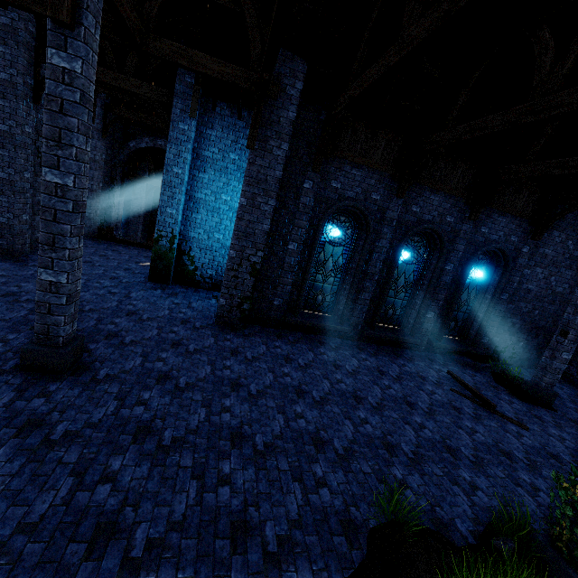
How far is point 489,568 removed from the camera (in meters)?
3.68

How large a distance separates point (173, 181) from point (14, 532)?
33.3ft

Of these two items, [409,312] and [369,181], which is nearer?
[369,181]

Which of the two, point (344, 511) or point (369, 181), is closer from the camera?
point (344, 511)

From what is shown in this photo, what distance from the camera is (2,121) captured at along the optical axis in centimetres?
926

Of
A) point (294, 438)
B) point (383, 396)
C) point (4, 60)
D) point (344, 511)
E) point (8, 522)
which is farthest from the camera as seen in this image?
point (4, 60)

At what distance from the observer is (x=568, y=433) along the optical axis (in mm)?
8094

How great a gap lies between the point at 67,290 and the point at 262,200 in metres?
5.23

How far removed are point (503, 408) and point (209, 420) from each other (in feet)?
28.2

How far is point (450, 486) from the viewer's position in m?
5.11

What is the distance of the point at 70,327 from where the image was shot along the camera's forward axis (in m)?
5.41

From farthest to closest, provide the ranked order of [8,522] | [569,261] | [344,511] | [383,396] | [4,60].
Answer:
[569,261] > [4,60] > [383,396] > [344,511] > [8,522]

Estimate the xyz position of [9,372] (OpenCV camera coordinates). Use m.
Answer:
(-4.91, 1.47, 5.07)

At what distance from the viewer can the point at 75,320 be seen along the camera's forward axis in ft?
18.1

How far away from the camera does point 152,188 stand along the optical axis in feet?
80.3

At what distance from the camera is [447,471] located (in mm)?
5441

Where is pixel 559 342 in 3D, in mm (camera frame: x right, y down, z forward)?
(8767, 1742, 9367)

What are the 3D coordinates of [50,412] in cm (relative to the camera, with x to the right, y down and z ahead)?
(-372, 192, 450)

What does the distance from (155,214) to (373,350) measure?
82.0 feet

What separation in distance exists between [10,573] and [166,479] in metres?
1.56

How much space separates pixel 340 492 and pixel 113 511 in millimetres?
3066

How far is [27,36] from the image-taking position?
8992 mm

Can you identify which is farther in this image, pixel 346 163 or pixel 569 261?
pixel 569 261
